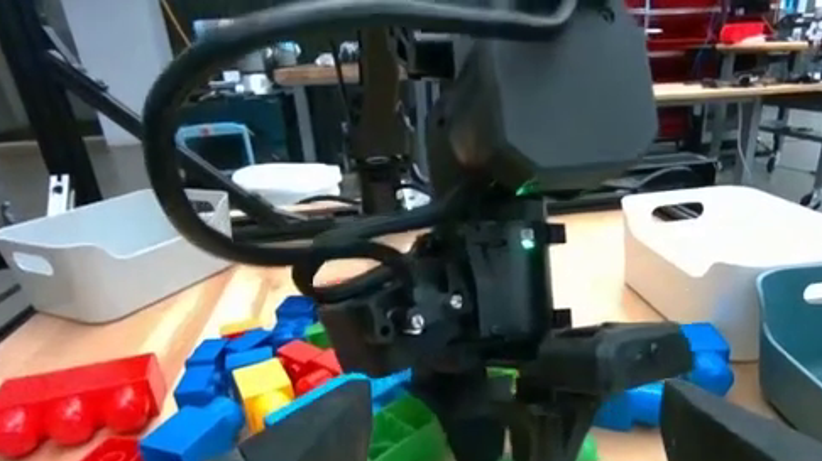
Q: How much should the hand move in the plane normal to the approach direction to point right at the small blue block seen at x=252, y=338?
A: left 173 mm; down 111 mm
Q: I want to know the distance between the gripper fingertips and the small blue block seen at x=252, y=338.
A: about 349 mm
